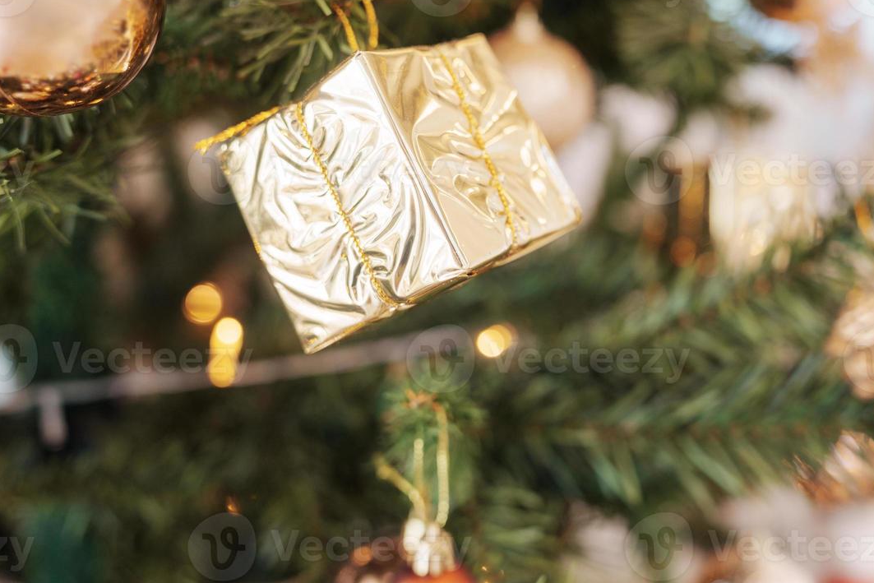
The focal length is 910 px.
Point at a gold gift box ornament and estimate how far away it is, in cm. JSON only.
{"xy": [394, 184], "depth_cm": 17.7}
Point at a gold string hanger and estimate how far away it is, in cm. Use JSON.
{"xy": [339, 11], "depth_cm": 19.0}
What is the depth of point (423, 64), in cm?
18.6
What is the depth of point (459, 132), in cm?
18.7
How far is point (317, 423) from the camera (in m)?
0.302
